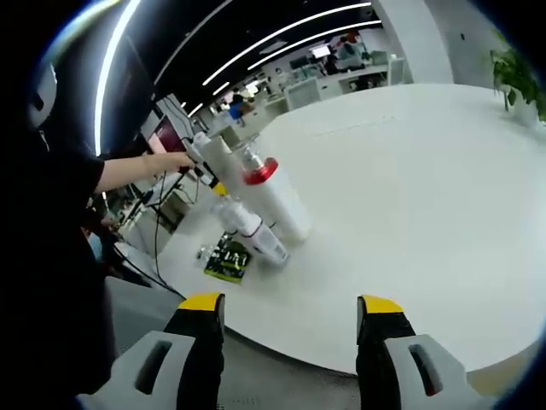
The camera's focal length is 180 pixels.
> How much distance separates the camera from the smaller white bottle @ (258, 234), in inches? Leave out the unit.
8.2
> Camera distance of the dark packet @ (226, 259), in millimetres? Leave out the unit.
322
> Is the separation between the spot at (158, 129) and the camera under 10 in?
no
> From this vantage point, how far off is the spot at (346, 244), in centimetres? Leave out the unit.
23.2
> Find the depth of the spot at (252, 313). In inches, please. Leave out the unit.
8.7
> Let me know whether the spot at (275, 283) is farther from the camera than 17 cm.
yes
